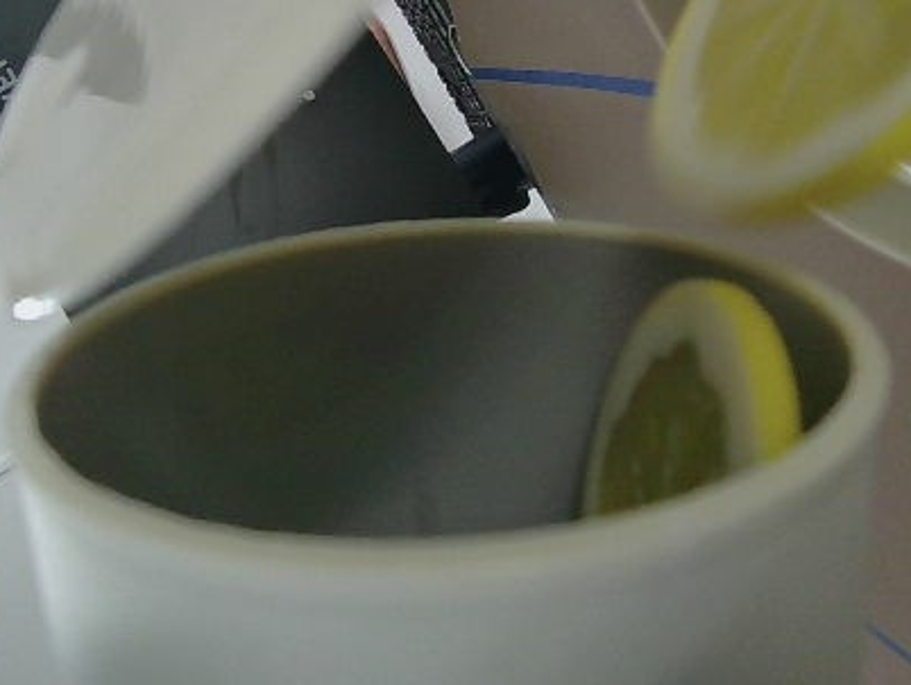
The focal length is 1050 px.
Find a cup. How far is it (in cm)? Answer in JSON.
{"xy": [302, 454], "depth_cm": 14.2}
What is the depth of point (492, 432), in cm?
14.2
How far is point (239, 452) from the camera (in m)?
0.138
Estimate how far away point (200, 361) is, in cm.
13.4
